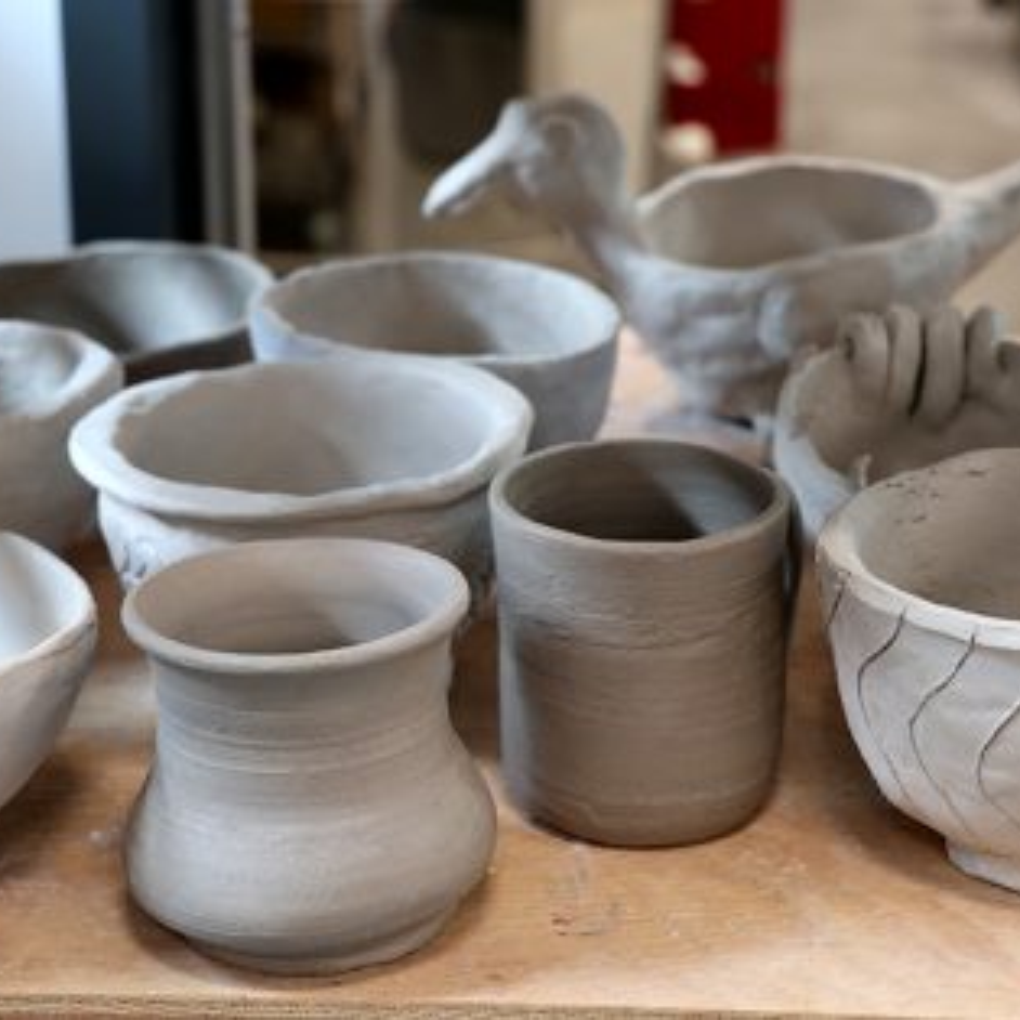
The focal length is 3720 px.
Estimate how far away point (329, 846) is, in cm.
90.9
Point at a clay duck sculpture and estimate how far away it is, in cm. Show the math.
Position in the image: (742, 238)
Edge pixels: (423, 206), (982, 264)
Size in pixels = √((982 - 423)² + (264 - 206)²) = 562 px
Physical size ≈ 18.0 cm
Distance from the camera = focal length × physical size / size in pixels = 3720 × 18.0 / 562 = 119.1 cm
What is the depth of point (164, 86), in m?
1.334
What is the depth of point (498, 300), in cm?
118.5
